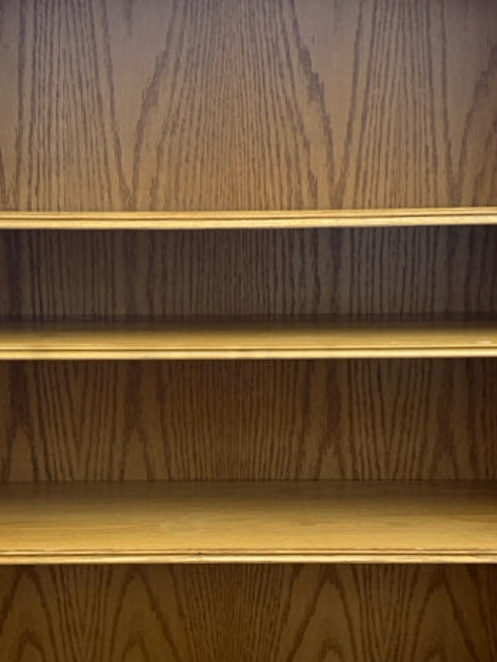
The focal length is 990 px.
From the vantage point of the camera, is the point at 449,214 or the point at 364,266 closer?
the point at 449,214

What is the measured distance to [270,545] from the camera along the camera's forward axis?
1453 millimetres

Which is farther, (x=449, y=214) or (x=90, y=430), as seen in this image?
(x=90, y=430)

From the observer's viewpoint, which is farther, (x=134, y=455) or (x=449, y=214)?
(x=134, y=455)

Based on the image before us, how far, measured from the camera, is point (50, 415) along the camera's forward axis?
177 centimetres

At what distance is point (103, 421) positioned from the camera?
1.77 m

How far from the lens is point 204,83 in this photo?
1712 mm

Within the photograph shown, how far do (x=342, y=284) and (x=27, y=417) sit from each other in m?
0.61

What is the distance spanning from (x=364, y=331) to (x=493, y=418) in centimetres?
40

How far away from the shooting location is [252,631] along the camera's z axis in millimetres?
1841

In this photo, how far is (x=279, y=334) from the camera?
1510 mm

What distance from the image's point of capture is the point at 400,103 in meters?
1.72

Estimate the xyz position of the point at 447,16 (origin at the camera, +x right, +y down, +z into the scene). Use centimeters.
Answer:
(33, -52, 171)

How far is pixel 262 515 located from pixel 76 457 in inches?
15.5

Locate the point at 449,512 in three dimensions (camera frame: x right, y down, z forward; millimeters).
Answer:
(328, 299, 1613)

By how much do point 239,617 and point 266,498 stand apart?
0.98 feet

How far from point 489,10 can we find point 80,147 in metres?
0.72

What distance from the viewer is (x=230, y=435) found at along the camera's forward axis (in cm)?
179

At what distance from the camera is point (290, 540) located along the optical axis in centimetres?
148

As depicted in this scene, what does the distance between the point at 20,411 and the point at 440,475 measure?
30.5 inches

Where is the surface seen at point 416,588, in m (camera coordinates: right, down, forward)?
(0.32, 0.48, 1.84)
